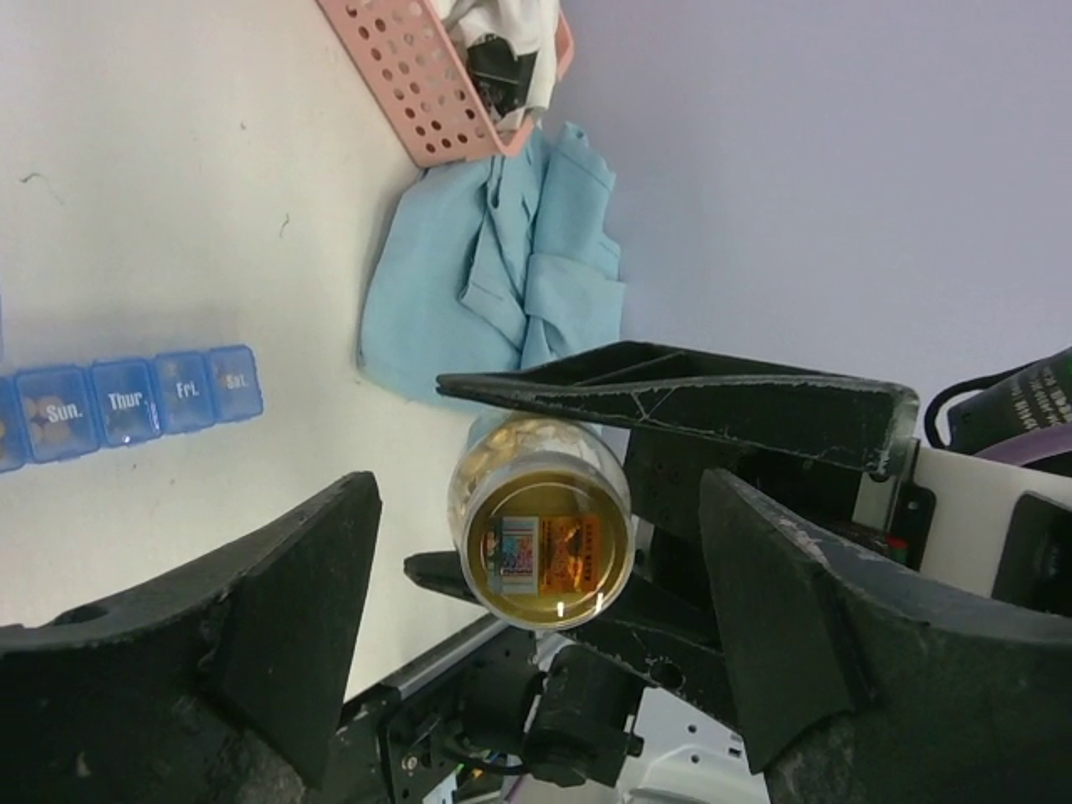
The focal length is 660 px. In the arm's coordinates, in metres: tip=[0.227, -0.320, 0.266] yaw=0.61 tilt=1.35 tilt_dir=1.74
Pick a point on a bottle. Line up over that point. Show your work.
Bottle: at (538, 501)
Spot straight below the gripper: (535, 485)
Error right in the image ≈ -0.002 m
Error up in the image ≈ -0.005 m
Image right, in the arm's axes = (cos(yaw), sin(yaw)) = (cos(0.61), sin(0.61)) = (0.820, 0.573)
Image up, in the arm's axes = (-sin(yaw), cos(yaw)) = (-0.573, 0.820)
Move = error right × image right + error up × image up = -0.002 × (0.820, 0.573) + (-0.005) × (-0.573, 0.820) = (0.001, -0.005) m
Goal = tip + move = (0.227, -0.320) + (0.001, -0.005) = (0.228, -0.325) m
Distance to move = √(0.001² + (-0.005)²) = 0.005 m
Lined up before the move (within 0.02 m)? 0.005 < 0.02, so yes
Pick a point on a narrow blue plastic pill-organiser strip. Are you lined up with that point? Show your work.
Narrow blue plastic pill-organiser strip: at (61, 411)
Spot straight below the gripper: (535, 485)
Error right in the image ≈ 0.007 m, after correcting for the viewing angle (in raw pixels, the point is left of the landing spot)
Error up in the image ≈ 0.040 m
Image right, in the arm's axes = (cos(yaw), sin(yaw)) = (cos(0.61), sin(0.61)) = (0.820, 0.573)
Image up, in the arm's axes = (-sin(yaw), cos(yaw)) = (-0.573, 0.820)
Move = error right × image right + error up × image up = 0.007 × (0.820, 0.573) + 0.040 × (-0.573, 0.820) = (-0.017, 0.037) m
Goal = tip + move = (0.227, -0.320) + (-0.017, 0.037) = (0.210, -0.283) m
Distance to move = √((-0.017)² + 0.037²) = 0.041 m
Lined up (within 0.02 m)? 0.041 ≥ 0.02, so no
